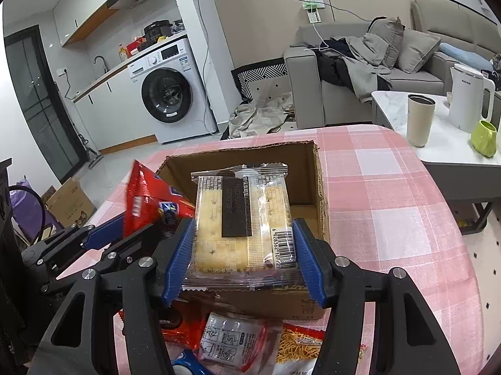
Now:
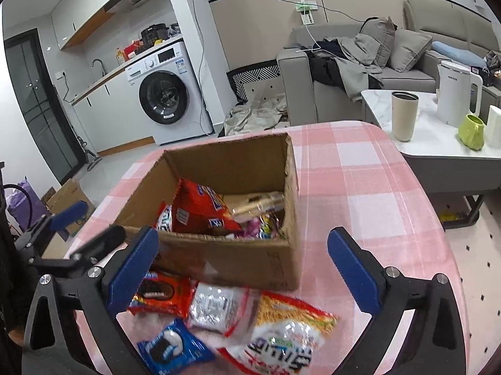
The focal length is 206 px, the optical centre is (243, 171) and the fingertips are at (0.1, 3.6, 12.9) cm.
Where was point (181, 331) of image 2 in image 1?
[191, 364]
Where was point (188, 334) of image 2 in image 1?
[199, 367]
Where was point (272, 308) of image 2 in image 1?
[296, 344]
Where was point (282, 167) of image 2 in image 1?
[306, 180]
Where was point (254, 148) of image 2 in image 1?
[273, 156]
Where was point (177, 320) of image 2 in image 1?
[186, 351]
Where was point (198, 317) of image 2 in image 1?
[210, 350]
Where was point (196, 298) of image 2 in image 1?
[207, 329]
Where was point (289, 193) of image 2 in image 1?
[324, 215]
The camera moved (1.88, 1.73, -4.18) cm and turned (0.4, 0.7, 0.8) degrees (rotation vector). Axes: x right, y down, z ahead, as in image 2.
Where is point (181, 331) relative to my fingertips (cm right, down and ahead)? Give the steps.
In image 1: (191, 364)
Lens distortion: too large to triangulate
Depth ~ 17.4 cm
Right of the camera ~ -7.1 cm
Down from the camera ~ 18.2 cm
Offset = (right, down, depth) - fingertips = (-7.1, 18.2, 17.4) - (0.1, 3.6, 12.9) = (-7.2, 14.6, 4.5) cm
Between the fingers? no
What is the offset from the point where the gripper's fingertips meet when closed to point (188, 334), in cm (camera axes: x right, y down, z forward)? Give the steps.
In image 1: (199, 367)
Lens distortion: too large to triangulate
Depth ~ 17.4 cm
Right of the camera ~ -6.3 cm
Down from the camera ~ 18.6 cm
Offset = (right, down, depth) - fingertips = (-6.3, 18.6, 17.4) - (0.1, 3.6, 12.9) = (-6.4, 15.0, 4.5) cm
Between the fingers? no
